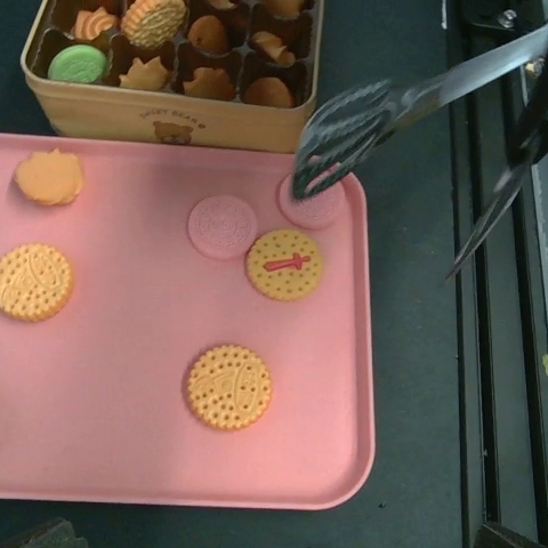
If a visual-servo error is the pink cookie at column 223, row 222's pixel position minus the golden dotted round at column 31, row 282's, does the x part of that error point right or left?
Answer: Right
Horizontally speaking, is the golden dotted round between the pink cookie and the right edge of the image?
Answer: No
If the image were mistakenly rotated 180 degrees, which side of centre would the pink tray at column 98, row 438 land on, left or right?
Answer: Right
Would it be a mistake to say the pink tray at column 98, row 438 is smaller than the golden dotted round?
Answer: Yes
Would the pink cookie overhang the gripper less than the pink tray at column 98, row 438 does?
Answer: Yes
